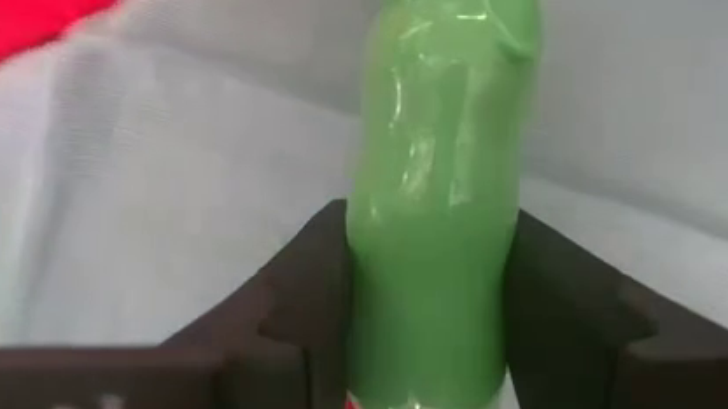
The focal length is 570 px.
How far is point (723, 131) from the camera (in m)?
0.125
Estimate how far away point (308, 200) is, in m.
0.132
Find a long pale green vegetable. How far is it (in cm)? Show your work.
Pixel: (436, 130)
Opposite edges: (358, 169), (516, 186)
Size in pixels = √((516 - 358)² + (186 - 169)²) = 159 px
Actual size ≈ 2.4 cm
Depth = focal length × actual size / size in pixels = 570 × 2.4 / 159 = 8.6 cm
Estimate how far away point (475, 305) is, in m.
0.084
